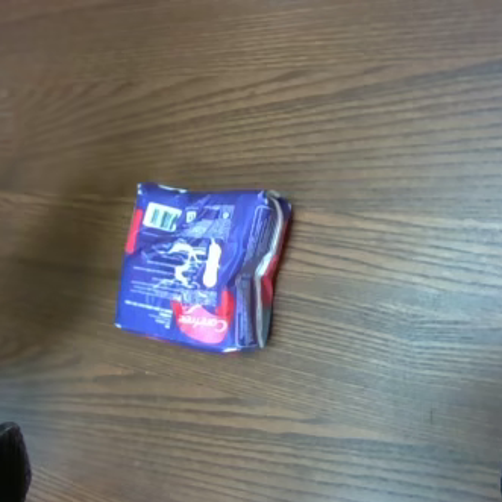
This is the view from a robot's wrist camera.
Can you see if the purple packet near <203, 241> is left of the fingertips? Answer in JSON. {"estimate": true}
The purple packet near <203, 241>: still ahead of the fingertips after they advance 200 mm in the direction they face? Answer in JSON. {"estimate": true}
